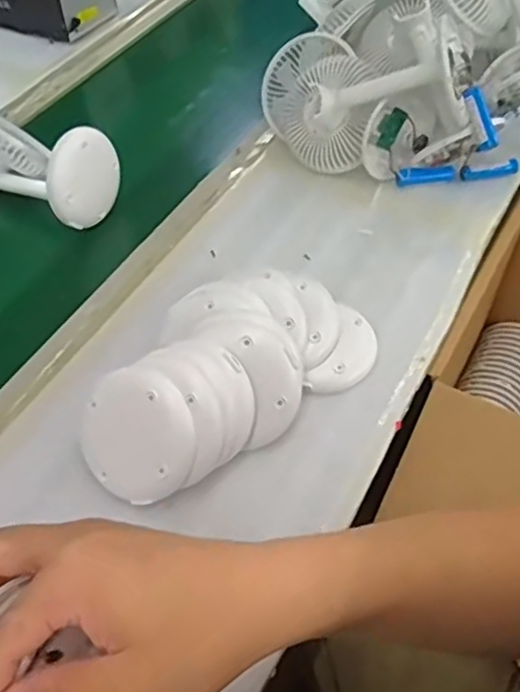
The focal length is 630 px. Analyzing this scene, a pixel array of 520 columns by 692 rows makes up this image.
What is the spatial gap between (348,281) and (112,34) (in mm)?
638

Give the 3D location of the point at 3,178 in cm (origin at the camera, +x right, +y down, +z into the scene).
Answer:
(-31.6, -20.7, 77.6)

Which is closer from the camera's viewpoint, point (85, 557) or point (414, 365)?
point (85, 557)

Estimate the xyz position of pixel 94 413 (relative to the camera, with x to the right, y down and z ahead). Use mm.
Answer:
(-136, 56, 516)

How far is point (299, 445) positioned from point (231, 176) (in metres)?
0.388

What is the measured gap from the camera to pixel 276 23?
4.207 feet

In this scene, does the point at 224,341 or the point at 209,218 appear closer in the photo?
the point at 224,341

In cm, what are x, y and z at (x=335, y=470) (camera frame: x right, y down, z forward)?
(6.6, 10.9, 55.2)

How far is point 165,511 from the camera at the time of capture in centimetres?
52.0

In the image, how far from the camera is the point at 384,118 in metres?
0.719

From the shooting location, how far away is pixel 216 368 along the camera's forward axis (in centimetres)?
51.5

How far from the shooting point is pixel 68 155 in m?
0.684

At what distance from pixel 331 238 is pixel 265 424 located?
0.275 m

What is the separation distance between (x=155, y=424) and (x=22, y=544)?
230 millimetres

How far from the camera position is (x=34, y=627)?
236mm

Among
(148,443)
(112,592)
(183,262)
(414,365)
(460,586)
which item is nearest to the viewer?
(112,592)

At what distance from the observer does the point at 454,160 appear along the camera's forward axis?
0.773 m

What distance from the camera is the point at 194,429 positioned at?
1.621ft

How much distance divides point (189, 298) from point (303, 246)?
180mm

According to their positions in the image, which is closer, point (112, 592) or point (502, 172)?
point (112, 592)

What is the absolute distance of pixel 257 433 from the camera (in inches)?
21.46

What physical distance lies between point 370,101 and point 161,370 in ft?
1.335

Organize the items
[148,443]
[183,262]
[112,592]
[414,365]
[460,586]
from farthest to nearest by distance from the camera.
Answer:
[183,262]
[414,365]
[148,443]
[460,586]
[112,592]
